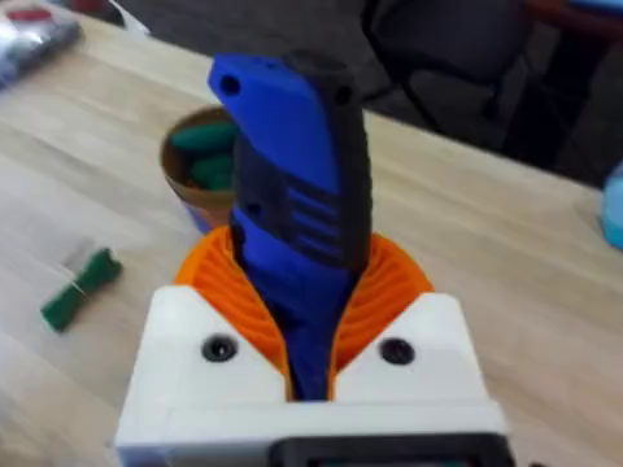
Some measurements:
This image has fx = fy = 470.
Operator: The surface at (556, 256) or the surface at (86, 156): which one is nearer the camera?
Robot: the surface at (556, 256)
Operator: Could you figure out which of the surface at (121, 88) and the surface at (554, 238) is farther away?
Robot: the surface at (121, 88)
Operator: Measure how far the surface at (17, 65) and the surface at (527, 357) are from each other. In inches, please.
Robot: 34.3 in
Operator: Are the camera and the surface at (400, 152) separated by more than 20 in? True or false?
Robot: true
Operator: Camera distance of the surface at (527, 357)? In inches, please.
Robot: 19.7 in
